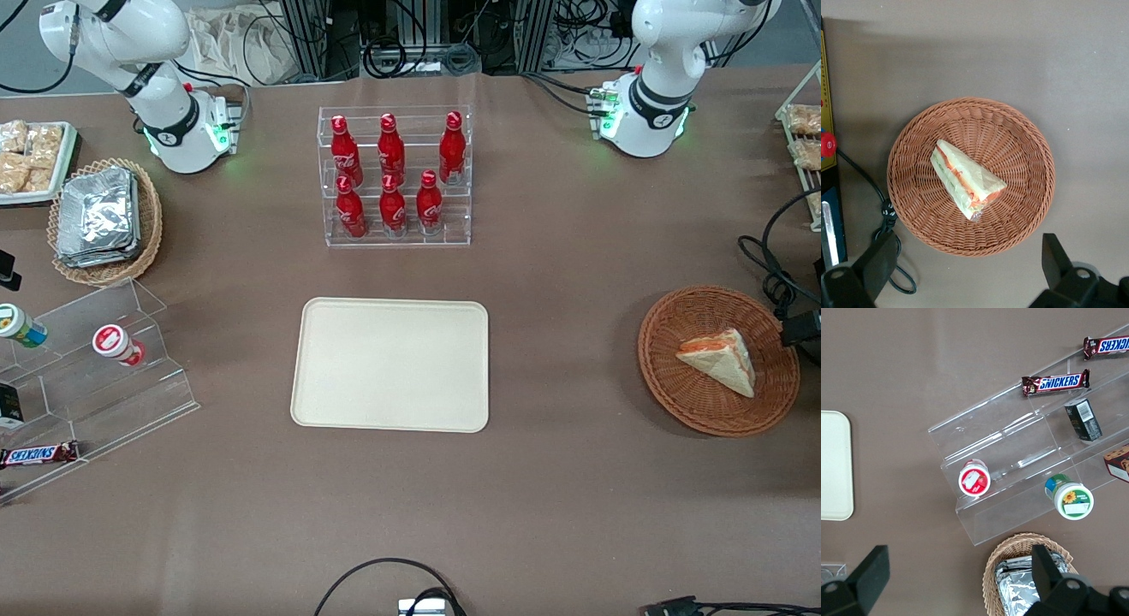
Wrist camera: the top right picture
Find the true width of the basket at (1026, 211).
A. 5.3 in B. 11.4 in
B. 11.4 in
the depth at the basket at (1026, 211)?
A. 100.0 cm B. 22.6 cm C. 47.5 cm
C. 47.5 cm
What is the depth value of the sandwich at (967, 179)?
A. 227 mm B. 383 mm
B. 383 mm
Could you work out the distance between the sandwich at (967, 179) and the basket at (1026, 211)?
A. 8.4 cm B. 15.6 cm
B. 15.6 cm
